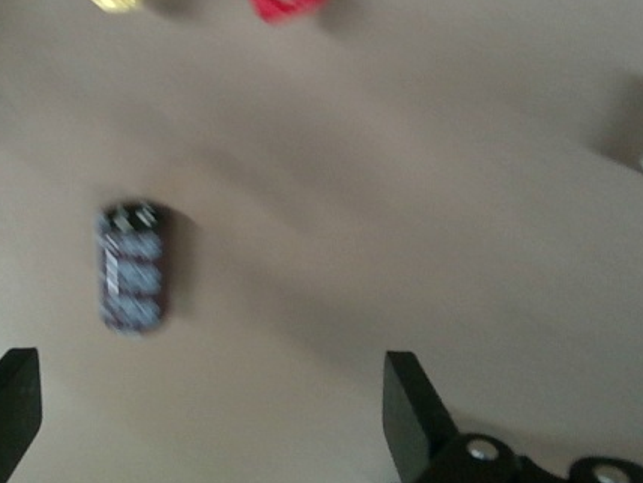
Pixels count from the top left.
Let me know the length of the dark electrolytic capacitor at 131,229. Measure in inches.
2.0 in
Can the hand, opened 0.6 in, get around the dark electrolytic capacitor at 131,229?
nope
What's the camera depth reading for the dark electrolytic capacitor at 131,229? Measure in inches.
8.7 in
